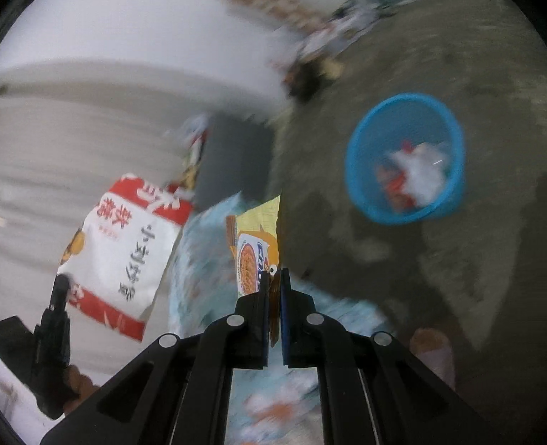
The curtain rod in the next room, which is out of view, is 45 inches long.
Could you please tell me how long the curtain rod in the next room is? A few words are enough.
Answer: 45 inches
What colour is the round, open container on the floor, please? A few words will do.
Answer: Bright blue
how much deeper in the frame is the point at x=208, y=115 than the point at x=290, y=259
(in mm)
Answer: 326 mm
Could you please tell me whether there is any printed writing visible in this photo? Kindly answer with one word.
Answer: Yes
Identify whichever of the point at x=122, y=71 and the yellow snack wrapper at x=255, y=252 lies farther from the camera.
Answer: The point at x=122, y=71
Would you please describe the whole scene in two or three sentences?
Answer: A black gripper reaches in from the bottom of the view, near a yellowish wrapper and a patterned fabric surface. To the left, another dark gripper is by a white and red package with lettering on it. A round blue container with crumpled red and whitish items inside sits on the grey floor, and some blurry clutter is in the background.
